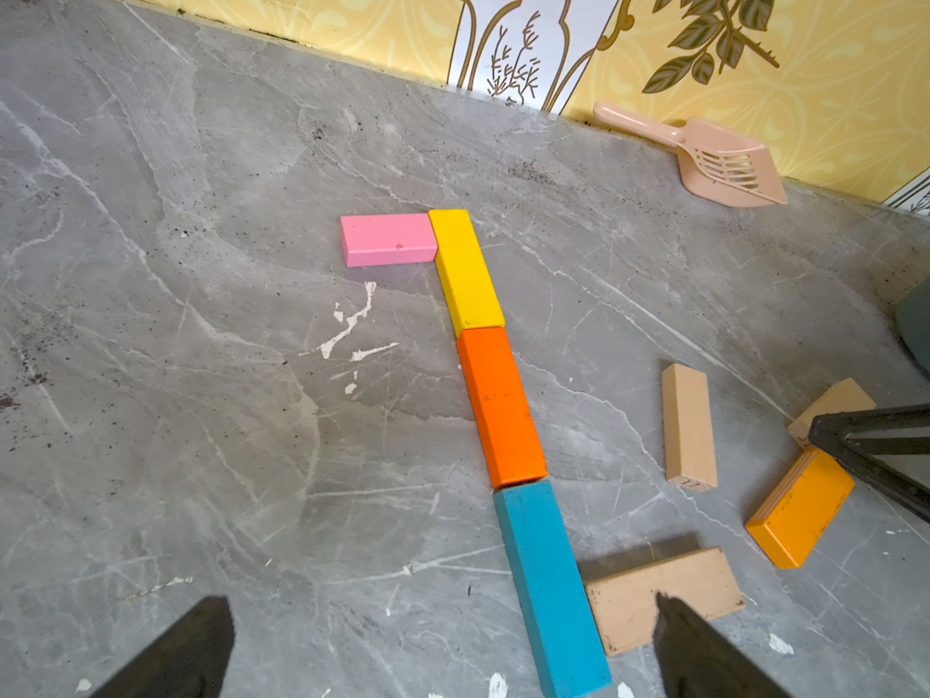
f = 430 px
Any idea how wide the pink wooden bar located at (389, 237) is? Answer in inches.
Roughly 1.3 in.
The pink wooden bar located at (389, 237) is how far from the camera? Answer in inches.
Roughly 11.1 in.
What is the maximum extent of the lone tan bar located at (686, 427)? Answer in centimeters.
Roughly 7.7 cm.
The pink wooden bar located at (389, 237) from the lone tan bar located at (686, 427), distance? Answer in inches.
Roughly 8.6 in.
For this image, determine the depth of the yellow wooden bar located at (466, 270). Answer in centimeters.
Roughly 28.5 cm.
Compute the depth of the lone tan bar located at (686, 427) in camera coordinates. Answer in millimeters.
Roughly 273 mm.
